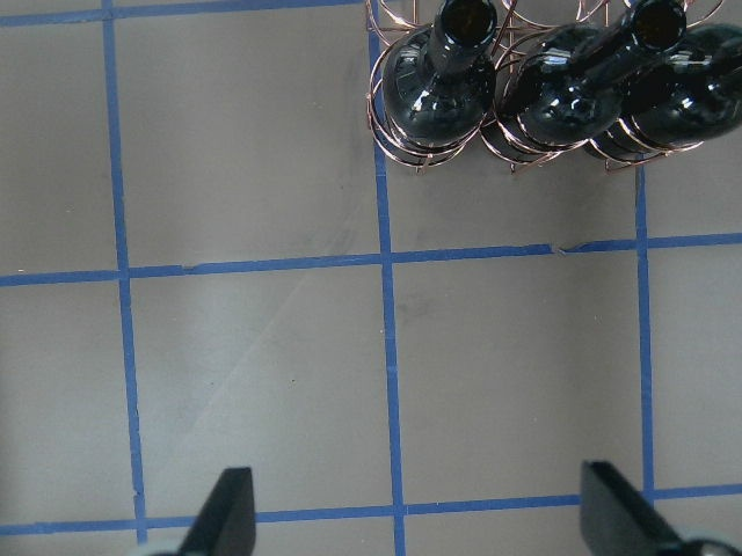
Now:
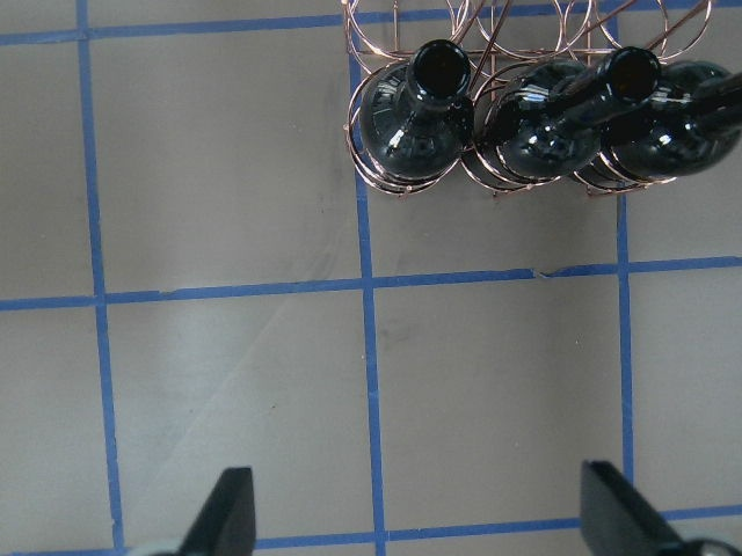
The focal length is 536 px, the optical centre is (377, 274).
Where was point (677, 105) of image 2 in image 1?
[699, 67]
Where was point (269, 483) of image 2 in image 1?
[288, 456]
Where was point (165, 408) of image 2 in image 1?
[186, 381]
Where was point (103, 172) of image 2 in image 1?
[127, 148]
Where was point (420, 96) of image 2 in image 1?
[447, 49]
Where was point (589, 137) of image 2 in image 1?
[611, 97]
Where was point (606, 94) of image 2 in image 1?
[632, 44]
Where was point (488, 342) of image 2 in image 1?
[506, 317]
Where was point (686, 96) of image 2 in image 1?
[708, 58]
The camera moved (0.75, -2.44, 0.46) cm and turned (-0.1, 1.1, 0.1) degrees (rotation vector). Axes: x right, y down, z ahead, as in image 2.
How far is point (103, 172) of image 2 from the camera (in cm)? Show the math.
Match in image 1: (127, 148)
Lens distortion: small
Corrected for the turn = (127, 148) rotated by (0.1, -1.1, -0.1) degrees = (114, 146)
Parallax in y = 146 - 172 = -26 px
Pixels from centre = 146 - 274 = -128 px
Depth = (focal length · move down - pixels from centre · move ahead) / parallax = (536 · (-2.44) - (-128) · 0.46) / (-26) = (-1307.84 - (-58.88)) / (-26) = -1248.96 / (-26) = 48.0 cm
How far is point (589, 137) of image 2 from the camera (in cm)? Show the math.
Match in image 1: (611, 97)
Lens distortion: small
Corrected for the turn = (611, 97) rotated by (0.1, -1.1, -0.1) degrees = (599, 97)
Parallax in y = 97 - 137 = -40 px
Pixels from centre = 97 - 274 = -177 px
Depth = (focal length · move down - pixels from centre · move ahead) / parallax = (536 · (-2.44) - (-177) · 0.46) / (-40) = (-1307.84 - (-81.42)) / (-40) = -1226.42 / (-40) = 30.7 cm
